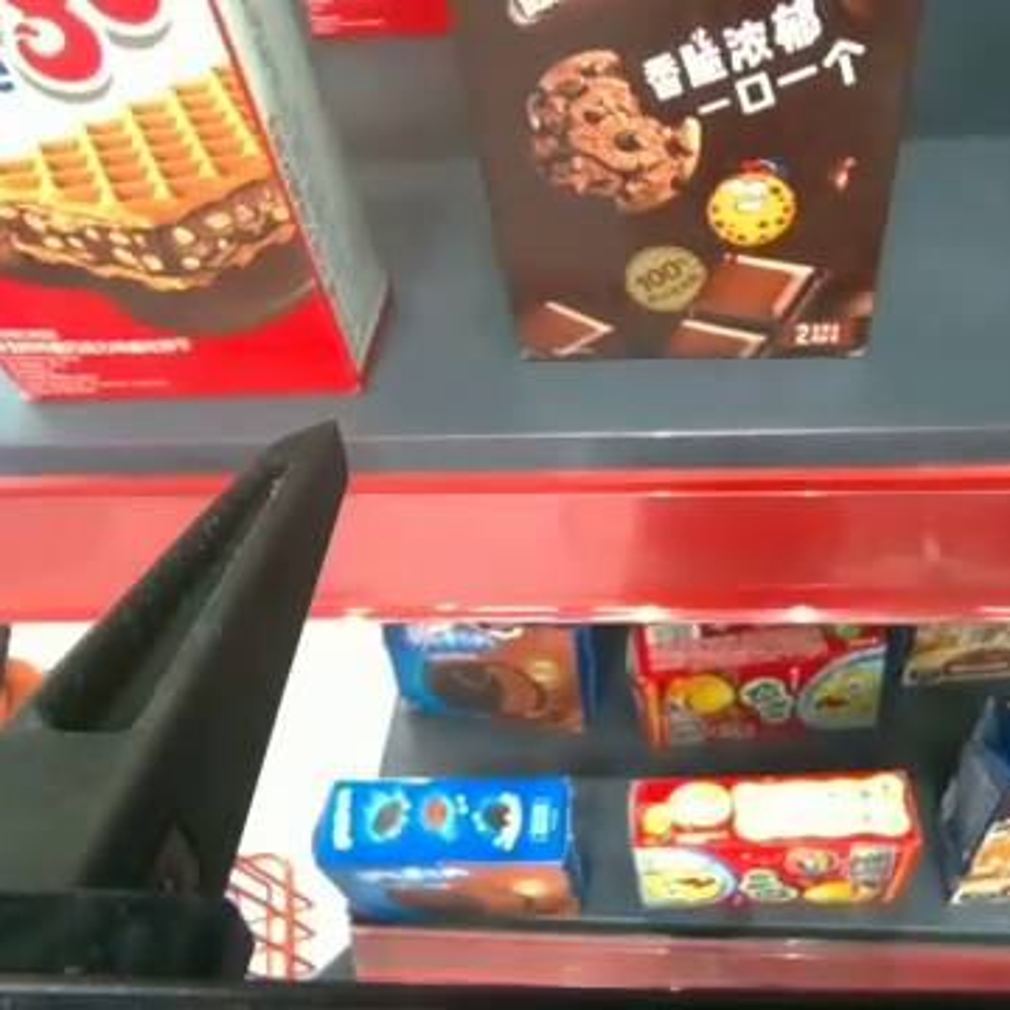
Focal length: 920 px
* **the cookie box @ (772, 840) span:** 14.8 centimeters
